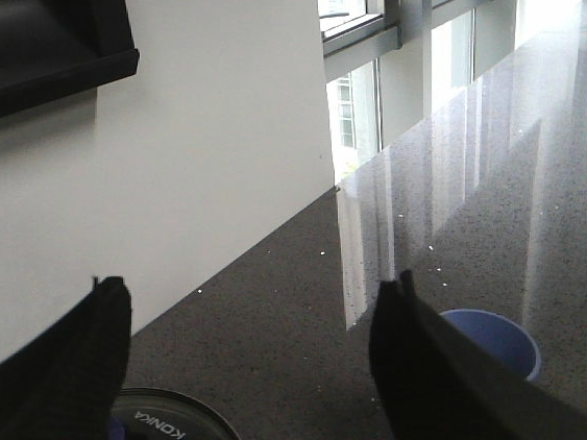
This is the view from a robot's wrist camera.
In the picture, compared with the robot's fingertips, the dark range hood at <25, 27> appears higher.
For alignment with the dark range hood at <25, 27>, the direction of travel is left.
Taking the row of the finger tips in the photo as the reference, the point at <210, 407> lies below it.
